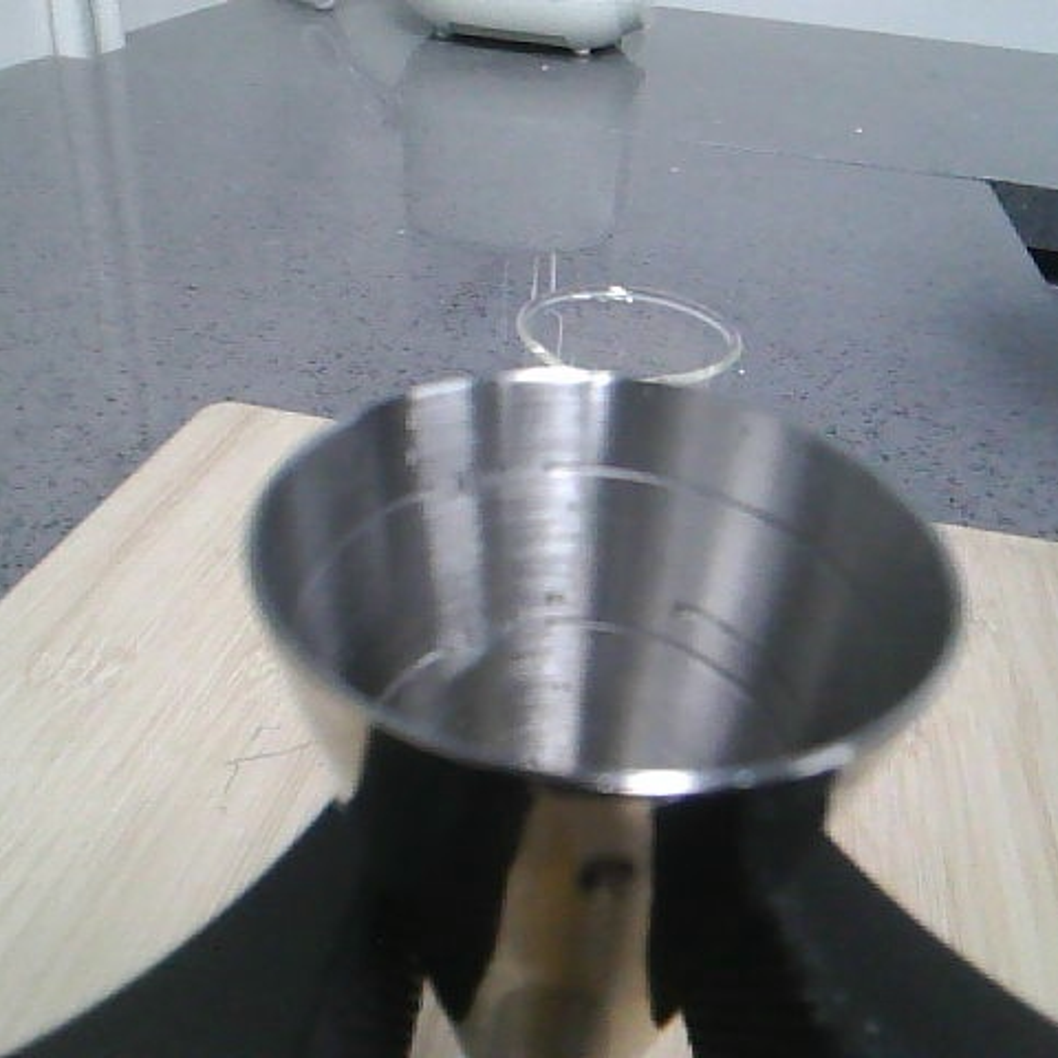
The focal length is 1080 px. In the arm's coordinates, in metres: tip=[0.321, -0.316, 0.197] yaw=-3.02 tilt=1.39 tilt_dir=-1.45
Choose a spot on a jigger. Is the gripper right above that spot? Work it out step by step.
Jigger: pixel (607, 574)
Where the gripper would land: (559, 793)
Offset right in the picture ~ 0.003 m
Offset up in the picture ~ -0.002 m
Picture right, in the arm's axes = (cos(yaw), sin(yaw)) = (cos(-3.02), sin(-3.02)) = (-0.993, -0.121)
Picture up, in the arm's axes = (-sin(yaw), cos(yaw)) = (0.121, -0.993)
Move = offset right * picture right + offset up * picture up = 0.003 * (-0.993, -0.121) + (-0.002) * (0.121, -0.993) = (-0.003, 0.002) m
Goal = tip + move = (0.321, -0.316) + (-0.003, 0.002) = (0.318, -0.314) m
Distance to move = sqrt((-0.003)**2 + 0.002**2) = 0.004 m
Lined up (within 0.02 m)? 0.004 < 0.02, so yes
